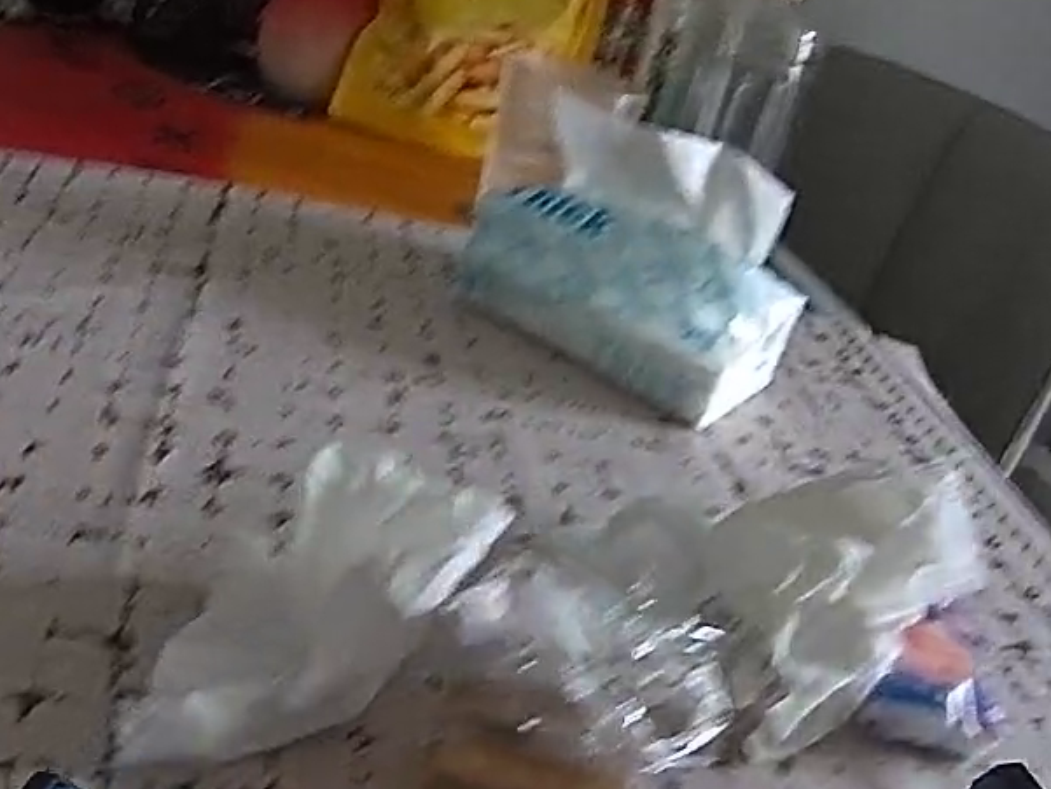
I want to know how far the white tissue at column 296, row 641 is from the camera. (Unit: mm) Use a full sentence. The distance from the camera to the white tissue at column 296, row 641 is 244 millimeters.
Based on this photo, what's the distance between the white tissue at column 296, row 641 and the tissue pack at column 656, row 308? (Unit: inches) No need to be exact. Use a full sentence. The white tissue at column 296, row 641 and the tissue pack at column 656, row 308 are 11 inches apart.
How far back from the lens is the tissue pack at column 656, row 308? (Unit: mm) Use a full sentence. The tissue pack at column 656, row 308 sits 467 millimeters from the camera.
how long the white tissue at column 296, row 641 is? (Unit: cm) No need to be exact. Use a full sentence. Based on the photo, the length of the white tissue at column 296, row 641 is estimated at 9 centimeters.
